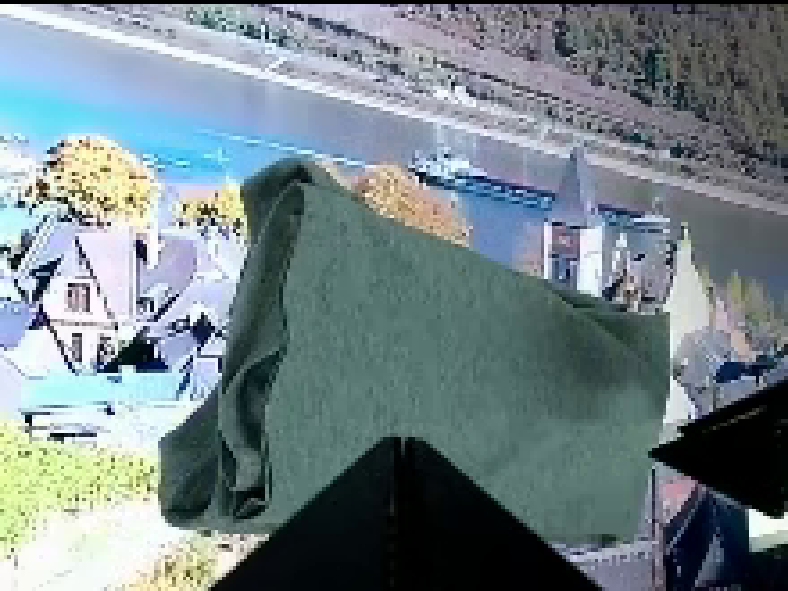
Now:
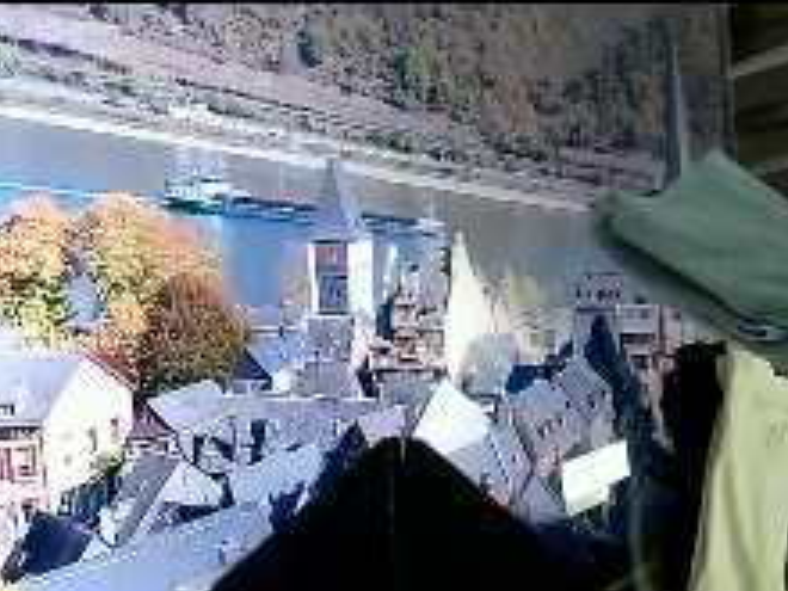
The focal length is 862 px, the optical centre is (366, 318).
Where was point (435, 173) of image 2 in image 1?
[674, 170]
